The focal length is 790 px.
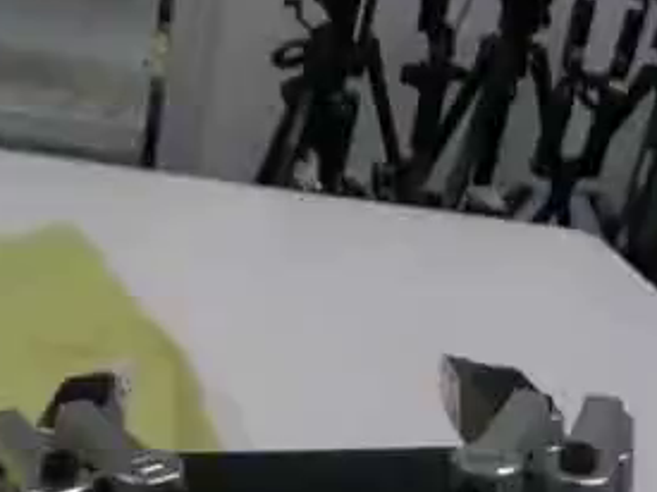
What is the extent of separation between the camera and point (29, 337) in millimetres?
413

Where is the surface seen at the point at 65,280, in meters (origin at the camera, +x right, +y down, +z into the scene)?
(-0.155, 0.020, 0.459)

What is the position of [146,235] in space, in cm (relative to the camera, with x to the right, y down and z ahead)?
(-13.3, -0.8, 56.9)

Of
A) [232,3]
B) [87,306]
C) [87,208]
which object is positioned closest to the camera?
[87,306]

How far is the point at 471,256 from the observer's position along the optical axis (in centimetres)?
64.9

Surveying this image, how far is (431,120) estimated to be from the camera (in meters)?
1.193

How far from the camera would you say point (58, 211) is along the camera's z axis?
22.68 inches

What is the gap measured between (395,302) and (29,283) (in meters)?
0.238

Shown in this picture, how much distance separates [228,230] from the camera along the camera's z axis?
0.603 metres

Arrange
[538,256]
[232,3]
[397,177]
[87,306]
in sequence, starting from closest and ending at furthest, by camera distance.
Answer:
[87,306]
[538,256]
[397,177]
[232,3]

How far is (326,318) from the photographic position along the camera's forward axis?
0.502 meters

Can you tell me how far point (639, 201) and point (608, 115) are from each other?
196 millimetres

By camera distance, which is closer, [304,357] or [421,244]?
[304,357]

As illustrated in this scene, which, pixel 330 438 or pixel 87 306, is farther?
pixel 87 306

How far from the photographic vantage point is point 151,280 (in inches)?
19.77

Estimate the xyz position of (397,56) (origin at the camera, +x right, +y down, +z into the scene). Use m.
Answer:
(0.132, -0.368, 1.534)

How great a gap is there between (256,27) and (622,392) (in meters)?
1.164

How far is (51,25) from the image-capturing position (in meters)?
1.323

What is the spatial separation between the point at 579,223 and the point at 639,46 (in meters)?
0.330

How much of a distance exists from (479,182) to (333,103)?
1.173 feet

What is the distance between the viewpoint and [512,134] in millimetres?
1366

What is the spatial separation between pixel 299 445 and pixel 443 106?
90.8cm

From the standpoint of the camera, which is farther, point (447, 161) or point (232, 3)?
point (232, 3)
